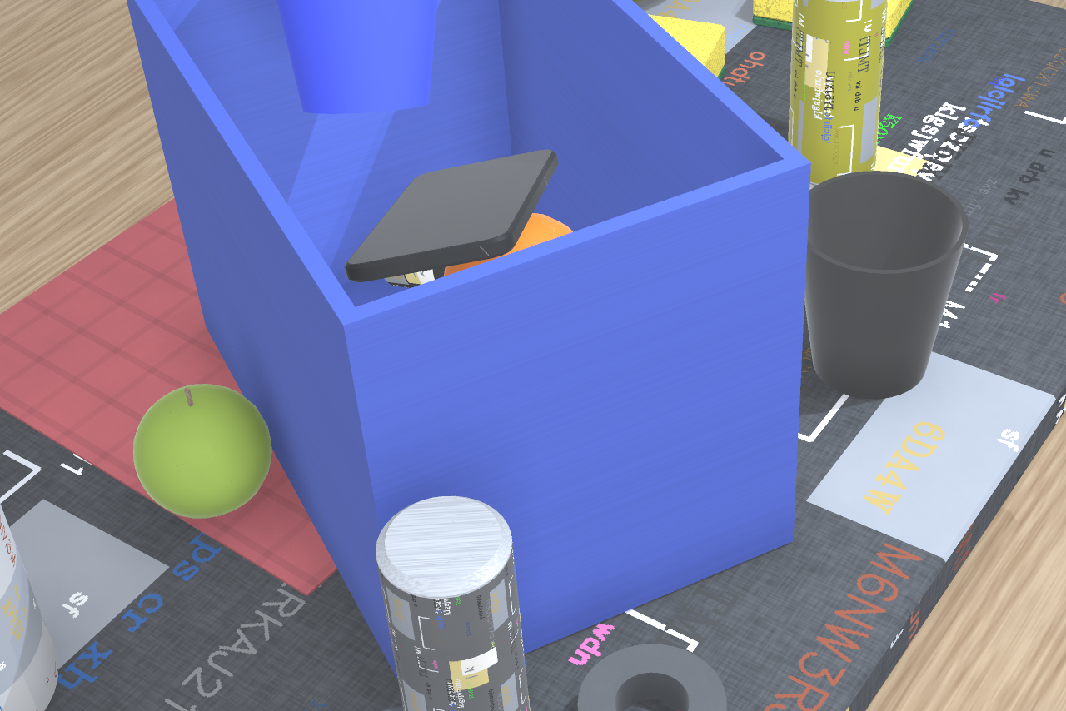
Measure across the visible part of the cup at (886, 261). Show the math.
True size ≈ 11.7 cm
Endpoints: (880, 398), (890, 171)
Apparent size = sqrt((890 - 880)^2 + (398 - 171)^2) = 227 px
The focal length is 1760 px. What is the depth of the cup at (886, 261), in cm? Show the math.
Depth = focal length * true size / apparent size = 1760 * 11.7 / 227 = 90.7 cm
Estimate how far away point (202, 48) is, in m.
0.886
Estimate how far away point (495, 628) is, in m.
0.686
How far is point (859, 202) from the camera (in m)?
0.919
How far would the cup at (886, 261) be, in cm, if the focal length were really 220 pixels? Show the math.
Depth = focal length * true size / apparent size = 220 * 11.7 / 227 = 11.3 cm
